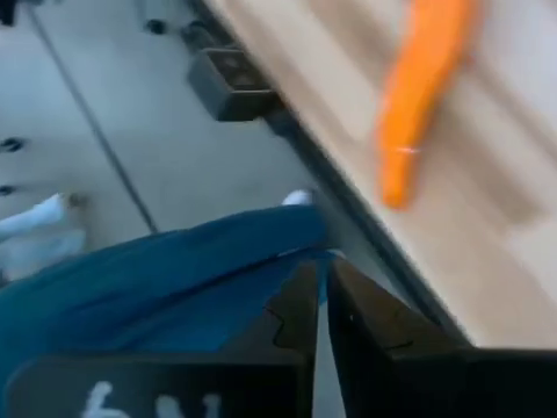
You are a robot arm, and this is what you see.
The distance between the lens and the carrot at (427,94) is 21.0 cm.
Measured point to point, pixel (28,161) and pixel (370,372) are 264.0 cm apart.
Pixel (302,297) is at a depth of 7.9 cm.
